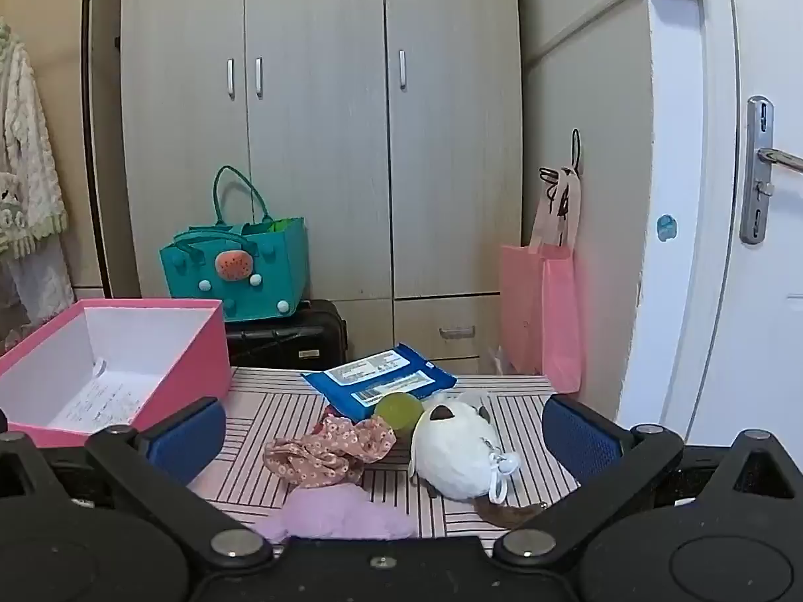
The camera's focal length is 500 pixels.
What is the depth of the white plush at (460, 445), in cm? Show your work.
True span: about 7.6 cm
Opposite edges: (411, 441), (503, 450)
Span in the image = sqrt((503 - 411)^2 + (450 - 441)^2) = 92 px
Depth = focal length * true span / span in the image = 500 * 7.6 / 92 = 41.3 cm
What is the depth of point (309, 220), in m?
1.248
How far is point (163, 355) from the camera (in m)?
0.578
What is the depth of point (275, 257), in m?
1.075
